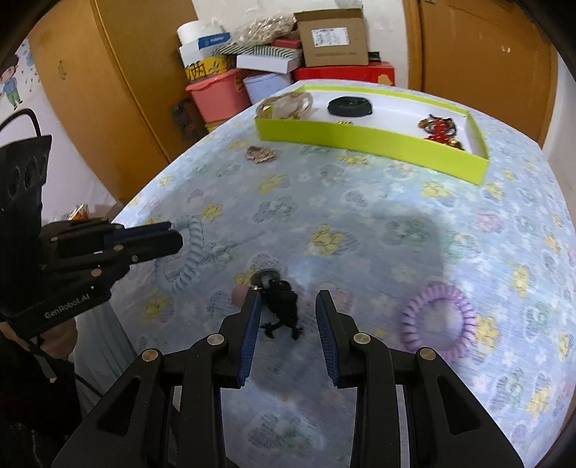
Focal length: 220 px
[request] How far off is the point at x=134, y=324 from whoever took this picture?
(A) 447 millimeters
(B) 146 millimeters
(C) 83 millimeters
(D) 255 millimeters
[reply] (B) 146 millimeters
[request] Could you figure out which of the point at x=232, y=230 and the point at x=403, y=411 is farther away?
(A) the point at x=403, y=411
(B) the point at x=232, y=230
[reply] (B) the point at x=232, y=230
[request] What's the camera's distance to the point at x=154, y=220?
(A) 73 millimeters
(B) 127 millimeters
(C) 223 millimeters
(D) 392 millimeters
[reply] (C) 223 millimeters
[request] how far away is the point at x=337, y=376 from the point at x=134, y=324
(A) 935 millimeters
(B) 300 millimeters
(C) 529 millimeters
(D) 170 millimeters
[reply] (D) 170 millimeters
